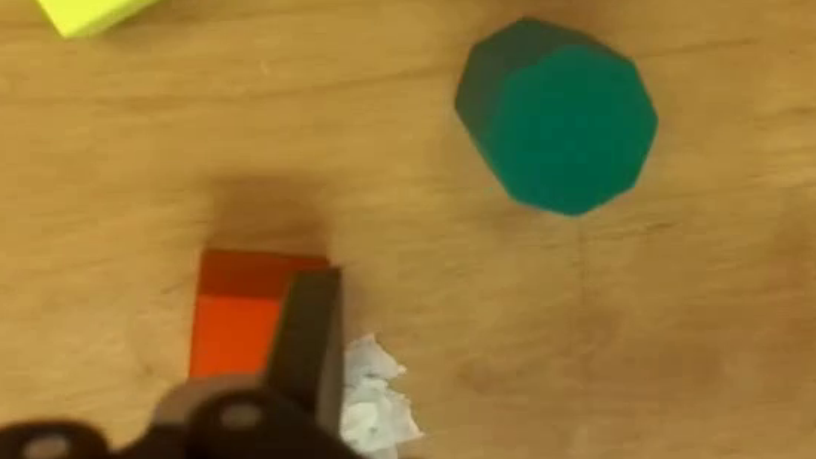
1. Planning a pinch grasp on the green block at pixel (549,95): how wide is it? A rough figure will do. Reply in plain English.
The green block at pixel (549,95): about 4 centimetres.
